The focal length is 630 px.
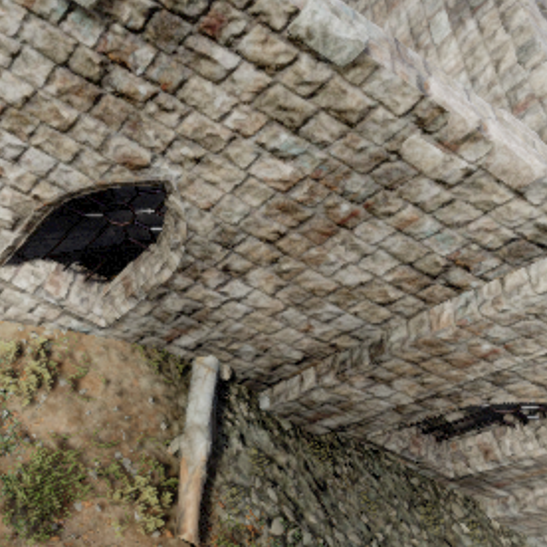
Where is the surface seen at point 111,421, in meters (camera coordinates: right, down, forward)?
(-2.41, 2.12, 9.44)

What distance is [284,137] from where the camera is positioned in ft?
22.8

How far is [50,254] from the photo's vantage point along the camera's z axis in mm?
9370

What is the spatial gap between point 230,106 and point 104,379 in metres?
5.03

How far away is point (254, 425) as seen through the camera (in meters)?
11.1

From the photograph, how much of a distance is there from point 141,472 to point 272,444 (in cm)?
256

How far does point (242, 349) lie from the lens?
10478 mm

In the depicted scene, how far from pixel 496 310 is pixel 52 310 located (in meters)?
6.15

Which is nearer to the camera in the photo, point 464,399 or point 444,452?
point 464,399

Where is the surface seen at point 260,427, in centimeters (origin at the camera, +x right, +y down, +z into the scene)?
(-34, 244, 1116)

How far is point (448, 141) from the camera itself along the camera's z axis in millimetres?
6968

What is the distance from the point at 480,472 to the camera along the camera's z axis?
1348 cm

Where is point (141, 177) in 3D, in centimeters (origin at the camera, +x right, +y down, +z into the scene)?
(-159, -115, 736)

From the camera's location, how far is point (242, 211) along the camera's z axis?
7.88 m

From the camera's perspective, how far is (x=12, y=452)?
28.9 feet

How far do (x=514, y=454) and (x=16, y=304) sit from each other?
29.4ft

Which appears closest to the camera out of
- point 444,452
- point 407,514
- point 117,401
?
point 117,401

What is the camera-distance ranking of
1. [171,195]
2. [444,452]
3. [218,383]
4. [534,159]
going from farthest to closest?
[444,452]
[218,383]
[171,195]
[534,159]

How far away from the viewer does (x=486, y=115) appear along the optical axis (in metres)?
7.21

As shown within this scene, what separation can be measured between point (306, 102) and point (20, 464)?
6.02m

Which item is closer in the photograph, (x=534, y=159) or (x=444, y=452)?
(x=534, y=159)

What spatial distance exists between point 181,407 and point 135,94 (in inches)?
214

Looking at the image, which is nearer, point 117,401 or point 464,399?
point 117,401
